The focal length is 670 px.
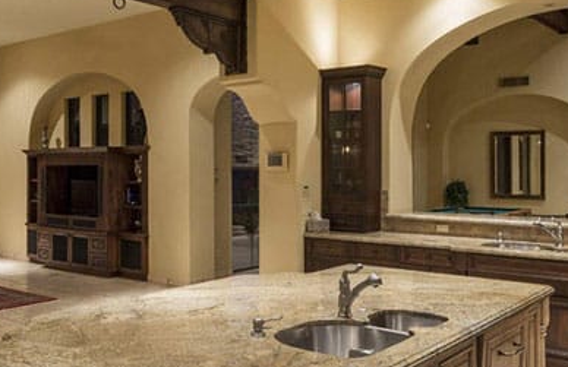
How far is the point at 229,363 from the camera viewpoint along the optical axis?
2045 millimetres

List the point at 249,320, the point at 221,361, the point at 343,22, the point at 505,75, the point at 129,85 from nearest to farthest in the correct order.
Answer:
the point at 221,361 → the point at 249,320 → the point at 343,22 → the point at 129,85 → the point at 505,75

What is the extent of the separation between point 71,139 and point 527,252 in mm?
7615

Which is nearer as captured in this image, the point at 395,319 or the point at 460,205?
the point at 395,319

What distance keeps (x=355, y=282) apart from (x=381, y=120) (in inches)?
133

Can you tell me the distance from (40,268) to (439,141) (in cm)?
677

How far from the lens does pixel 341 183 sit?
21.7 feet

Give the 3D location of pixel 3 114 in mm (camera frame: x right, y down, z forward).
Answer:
(-4422, -1070, 10738)

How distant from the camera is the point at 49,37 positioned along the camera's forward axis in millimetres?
9937

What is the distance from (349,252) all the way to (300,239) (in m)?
0.60

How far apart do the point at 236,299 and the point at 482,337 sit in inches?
43.2

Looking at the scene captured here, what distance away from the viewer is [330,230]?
21.7ft

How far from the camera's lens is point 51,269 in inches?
382

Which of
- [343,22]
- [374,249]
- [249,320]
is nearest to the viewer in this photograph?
[249,320]

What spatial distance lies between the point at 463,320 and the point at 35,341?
1575 mm

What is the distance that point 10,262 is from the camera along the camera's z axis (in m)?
10.4

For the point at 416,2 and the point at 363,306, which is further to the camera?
the point at 416,2

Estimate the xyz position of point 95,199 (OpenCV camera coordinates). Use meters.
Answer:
(-2.62, 0.24, 9.39)

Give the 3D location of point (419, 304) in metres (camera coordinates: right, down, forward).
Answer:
(0.59, 0.54, 2.90)

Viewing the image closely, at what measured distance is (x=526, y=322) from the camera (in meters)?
3.03

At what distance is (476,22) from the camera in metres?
6.17

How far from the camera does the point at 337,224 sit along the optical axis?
21.7 ft

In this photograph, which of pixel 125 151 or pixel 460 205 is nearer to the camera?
pixel 125 151
